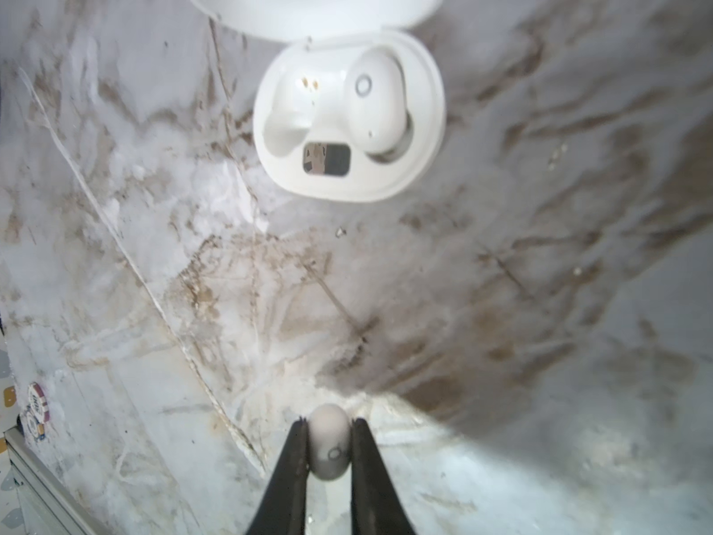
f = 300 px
Query: So how much further back is the point at 131,190 than the point at 600,197, then?
Result: approx. 7.6 centimetres
Query: Can you tell how far the point at 562,171 is from the camera?
Result: approx. 8.0 centimetres
Query: What distance separates the point at 489,62 from the point at 339,180?
Result: approx. 4.8 centimetres
Query: the point at 489,62 or the point at 209,512 nearer to camera
Result: the point at 489,62
Query: Between the point at 600,197 and the point at 131,190, what's the distance?
Result: approx. 20.0 centimetres
Query: How far does the camera sit from the point at 339,180?
Result: approx. 8.6 centimetres
Query: How far is the point at 562,171 located from the point at 383,247?
Result: approx. 5.1 centimetres
